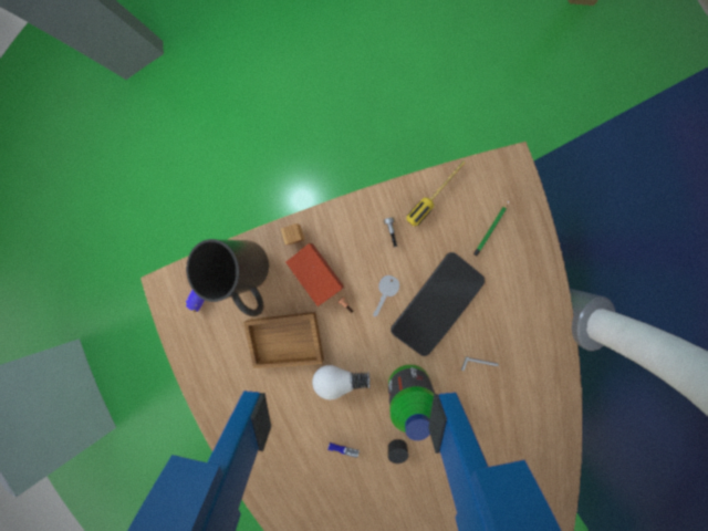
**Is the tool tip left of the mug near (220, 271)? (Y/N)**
N

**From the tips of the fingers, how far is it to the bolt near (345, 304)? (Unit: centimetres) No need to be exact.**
Looks like 29 cm.

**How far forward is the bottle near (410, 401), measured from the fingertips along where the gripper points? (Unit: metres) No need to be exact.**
0.17 m in the pointing direction.

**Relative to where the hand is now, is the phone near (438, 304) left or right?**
Pretty sure it's right.

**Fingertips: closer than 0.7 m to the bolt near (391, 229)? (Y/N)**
Y

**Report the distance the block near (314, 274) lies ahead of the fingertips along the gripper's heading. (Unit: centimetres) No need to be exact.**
28 cm or so.

